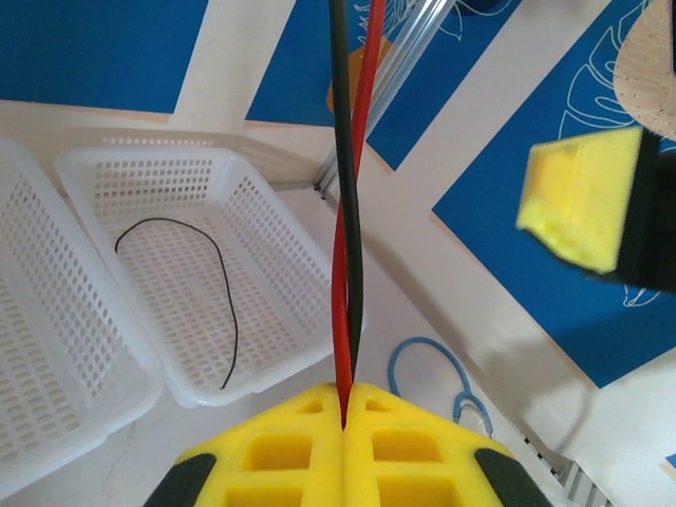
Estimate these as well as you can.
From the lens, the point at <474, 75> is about 71.5 cm away.
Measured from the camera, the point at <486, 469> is 6.1 cm away.
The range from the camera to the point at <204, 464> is 6.3 cm.
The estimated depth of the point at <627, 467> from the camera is 66.4 cm.
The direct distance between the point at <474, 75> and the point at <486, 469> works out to 76.7 cm.
